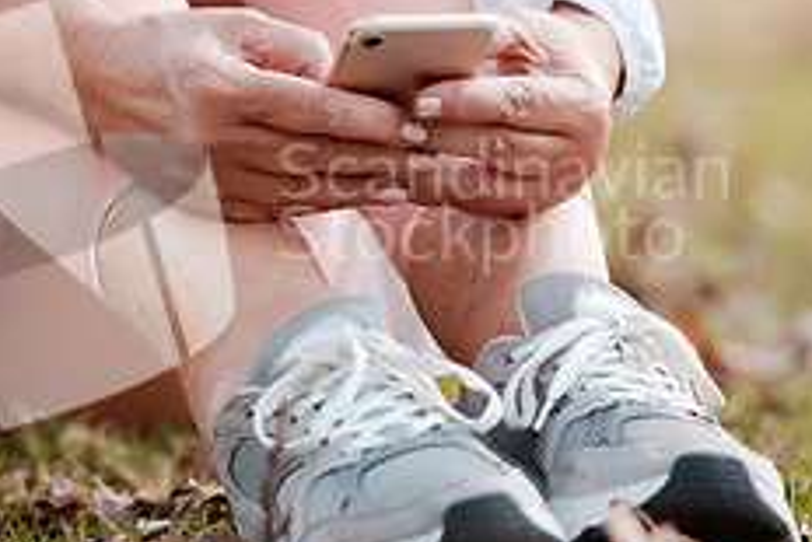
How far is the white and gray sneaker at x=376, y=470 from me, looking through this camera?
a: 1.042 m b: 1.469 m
a
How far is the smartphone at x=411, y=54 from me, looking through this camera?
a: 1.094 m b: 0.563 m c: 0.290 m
a
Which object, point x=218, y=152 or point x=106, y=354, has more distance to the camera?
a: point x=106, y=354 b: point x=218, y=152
a
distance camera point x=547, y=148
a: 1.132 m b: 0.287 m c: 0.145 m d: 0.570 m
a
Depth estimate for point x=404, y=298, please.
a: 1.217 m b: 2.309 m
a
